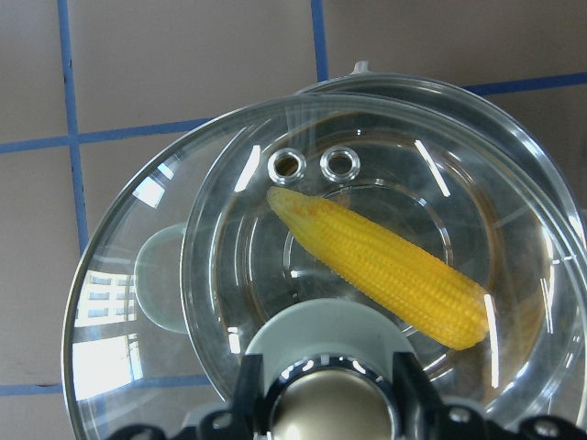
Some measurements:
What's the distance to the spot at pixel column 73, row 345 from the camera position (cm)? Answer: 19.4 centimetres.
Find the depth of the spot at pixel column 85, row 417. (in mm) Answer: 192 millimetres.
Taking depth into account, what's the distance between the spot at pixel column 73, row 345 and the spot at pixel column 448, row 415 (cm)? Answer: 16.6 centimetres.
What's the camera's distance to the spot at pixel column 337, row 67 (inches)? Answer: 15.4 inches.
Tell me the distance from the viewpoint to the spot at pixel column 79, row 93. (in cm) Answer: 41.4 centimetres.
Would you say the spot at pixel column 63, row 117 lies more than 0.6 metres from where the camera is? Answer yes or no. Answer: No.
